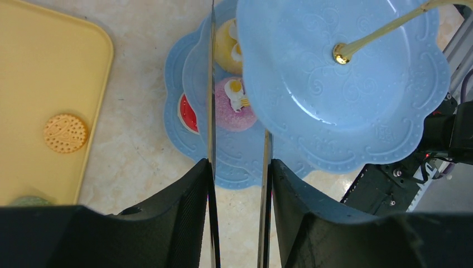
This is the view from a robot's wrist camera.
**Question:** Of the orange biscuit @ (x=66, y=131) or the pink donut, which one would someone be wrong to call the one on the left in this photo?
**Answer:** the pink donut

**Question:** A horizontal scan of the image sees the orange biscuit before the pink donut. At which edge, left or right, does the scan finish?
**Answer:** right

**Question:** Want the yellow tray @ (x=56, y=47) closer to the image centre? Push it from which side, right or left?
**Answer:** left

